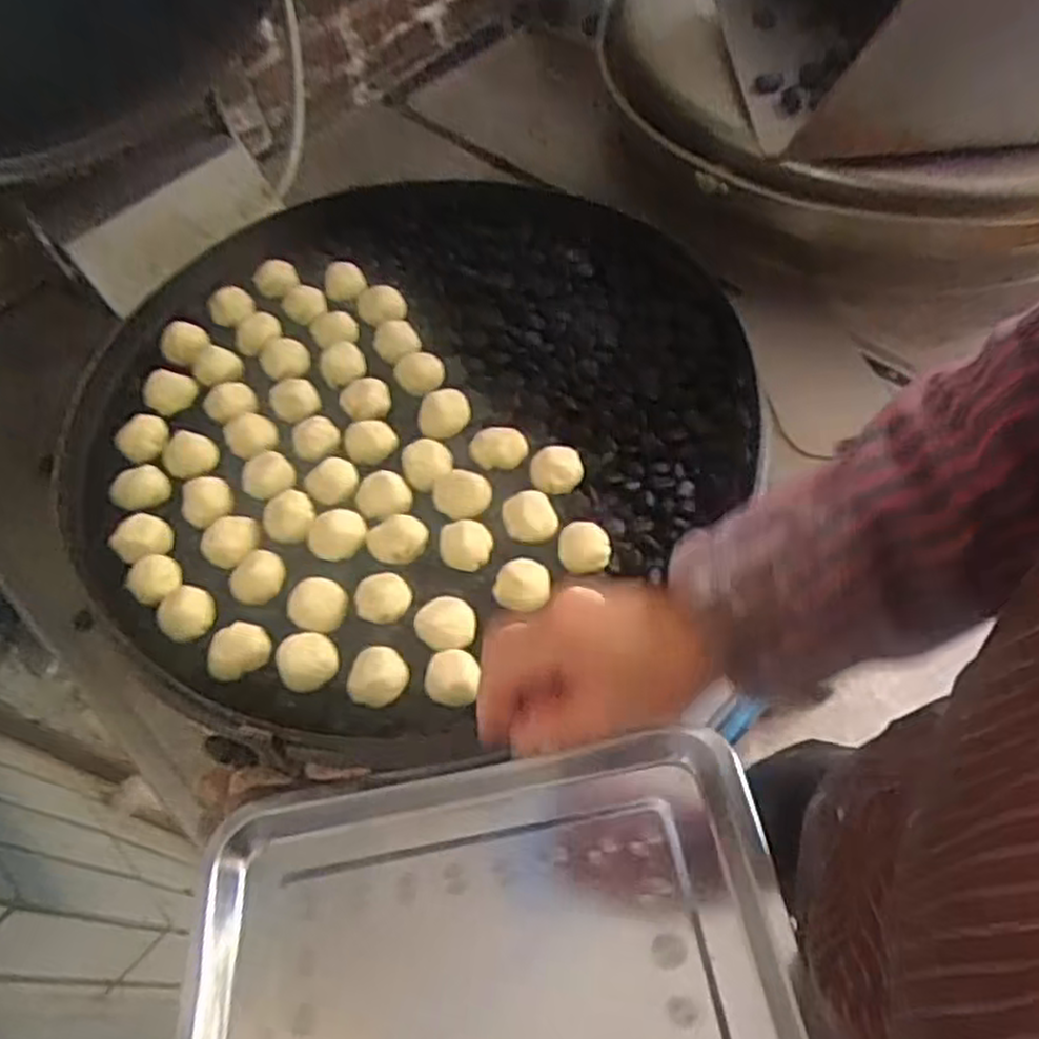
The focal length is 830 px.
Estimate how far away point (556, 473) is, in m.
0.618
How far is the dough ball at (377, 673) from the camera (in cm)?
56.0
